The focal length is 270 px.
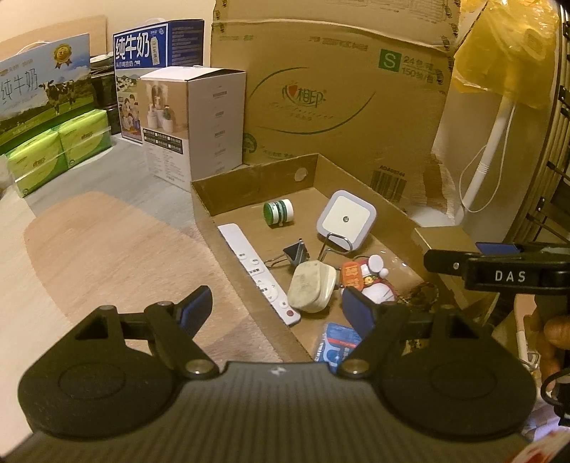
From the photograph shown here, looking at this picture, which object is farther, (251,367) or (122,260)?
(122,260)

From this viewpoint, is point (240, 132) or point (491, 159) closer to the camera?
point (240, 132)

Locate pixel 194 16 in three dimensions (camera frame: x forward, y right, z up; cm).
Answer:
(93.5, -39.9, 100.2)

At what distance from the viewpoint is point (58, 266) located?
260 mm

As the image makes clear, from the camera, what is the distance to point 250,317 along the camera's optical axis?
255mm

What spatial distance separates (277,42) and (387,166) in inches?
10.03

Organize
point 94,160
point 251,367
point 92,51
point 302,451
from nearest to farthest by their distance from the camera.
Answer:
point 302,451, point 251,367, point 94,160, point 92,51

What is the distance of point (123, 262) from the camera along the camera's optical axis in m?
0.285

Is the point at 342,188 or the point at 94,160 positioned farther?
the point at 94,160

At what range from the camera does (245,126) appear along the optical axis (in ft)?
1.490

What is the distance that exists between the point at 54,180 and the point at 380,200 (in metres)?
0.614

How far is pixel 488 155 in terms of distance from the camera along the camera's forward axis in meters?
0.604

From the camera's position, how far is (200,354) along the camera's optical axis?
0.214 ft

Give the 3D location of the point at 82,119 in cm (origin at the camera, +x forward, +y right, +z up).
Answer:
(43.4, -43.2, 23.3)

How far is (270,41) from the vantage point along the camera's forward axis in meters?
0.340

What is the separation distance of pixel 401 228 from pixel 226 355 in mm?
256

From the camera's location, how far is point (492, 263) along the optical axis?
0.127 metres

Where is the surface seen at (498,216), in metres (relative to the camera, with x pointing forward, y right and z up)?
(0.707, 0.787, 0.034)

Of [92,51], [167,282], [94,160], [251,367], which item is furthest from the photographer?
[92,51]

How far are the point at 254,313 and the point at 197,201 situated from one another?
14.4cm

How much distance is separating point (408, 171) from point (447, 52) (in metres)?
0.190

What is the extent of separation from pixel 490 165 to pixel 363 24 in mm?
649

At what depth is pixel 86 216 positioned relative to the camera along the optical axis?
33.9 cm
